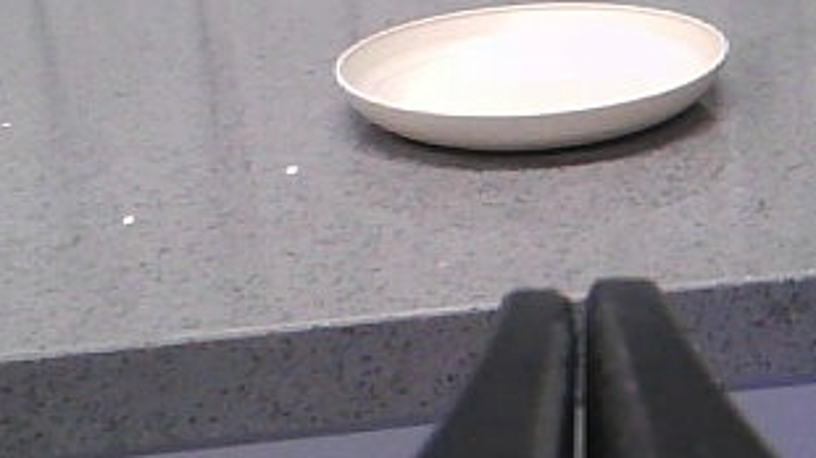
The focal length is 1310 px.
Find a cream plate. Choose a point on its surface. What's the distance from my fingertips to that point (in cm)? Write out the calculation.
Where the fingertips would meet: pixel (575, 375), depth ≈ 12.0 cm
Cream plate: pixel (525, 75), depth ≈ 68.9 cm
Forward = object depth - fingertip depth = 68.9 - 12.0 = 56.9 cm
Right of the fingertips ≈ -2.5 cm
Down from the fingertips ≈ -1.5 cm
Distance = √(forward² + right² + down²) = √(56.9² + (-2.5)² + (-1.5)²) = 57.0 cm
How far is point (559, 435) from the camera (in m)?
0.092
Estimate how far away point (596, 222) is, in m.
0.515
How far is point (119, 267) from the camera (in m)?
0.501
